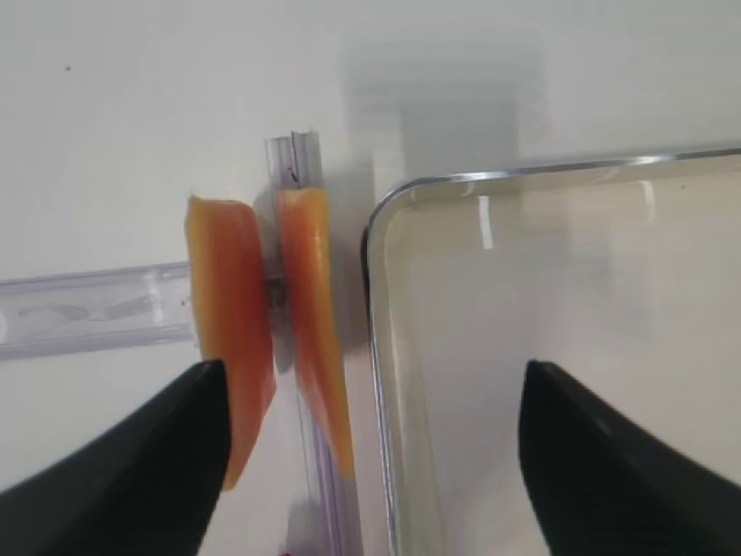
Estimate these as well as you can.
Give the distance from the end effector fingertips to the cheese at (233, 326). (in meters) Roughly 0.066 m
